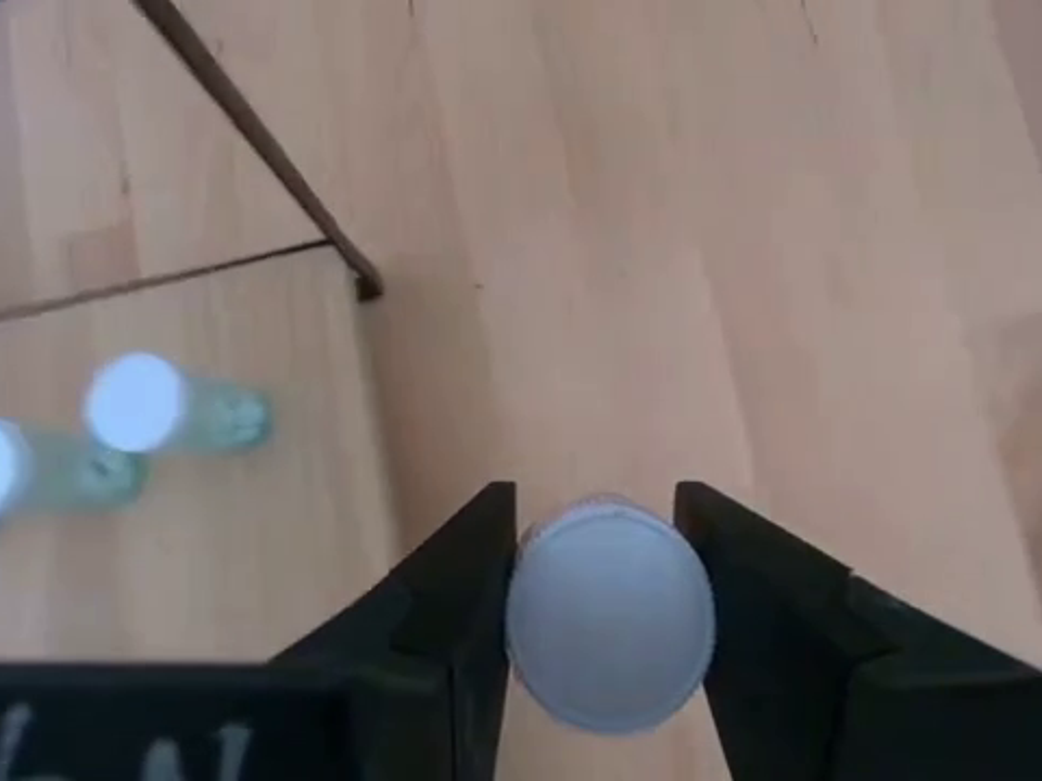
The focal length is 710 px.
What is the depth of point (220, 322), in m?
0.25
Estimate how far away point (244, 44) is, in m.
0.31
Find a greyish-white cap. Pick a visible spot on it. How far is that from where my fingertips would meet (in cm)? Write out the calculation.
Where the fingertips would meet: pixel (594, 512), depth ≈ 10.9 cm
Greyish-white cap: pixel (608, 615), depth ≈ 8.5 cm
Forward = object depth - fingertip depth = 8.5 - 10.9 = -2.4 cm
Right of the fingertips ≈ 0.0 cm
Down from the fingertips ≈ 0.8 cm
Distance = √(forward² + right² + down²) = √((-2.4)² + 0.0² + 0.8²) = 2.5 cm
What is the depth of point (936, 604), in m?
0.27
